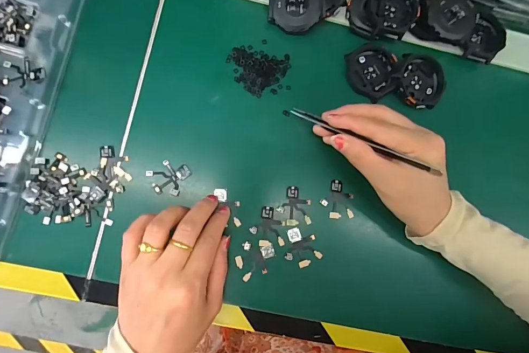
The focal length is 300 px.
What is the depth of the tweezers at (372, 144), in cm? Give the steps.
Opposite edges: (290, 109), (441, 175)
Physical size parallel to the image plane ~ 13.8 cm
Size in pixels = sqrt((441 - 290)**2 + (175 - 109)**2) = 165 px
Depth = focal length * physical size / size in pixels = 300 * 13.8 / 165 = 25.1 cm
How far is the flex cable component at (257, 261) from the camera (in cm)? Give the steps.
Opposite edges: (246, 241), (246, 282)
Physical size parallel to the image plane ~ 3.6 cm
Size in pixels = 282 - 241 = 41 px
Depth = focal length * physical size / size in pixels = 300 * 3.6 / 41 = 26.3 cm
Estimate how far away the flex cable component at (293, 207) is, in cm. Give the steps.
Opposite edges: (293, 186), (293, 225)
Physical size parallel to the image plane ~ 3.6 cm
Size in pixels = 225 - 186 = 39 px
Depth = focal length * physical size / size in pixels = 300 * 3.6 / 39 = 27.7 cm
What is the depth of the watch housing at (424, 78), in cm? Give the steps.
Opposite edges: (421, 54), (421, 108)
Physical size parallel to the image plane ~ 5.2 cm
Size in pixels = 108 - 54 = 54 px
Depth = focal length * physical size / size in pixels = 300 * 5.2 / 54 = 28.9 cm
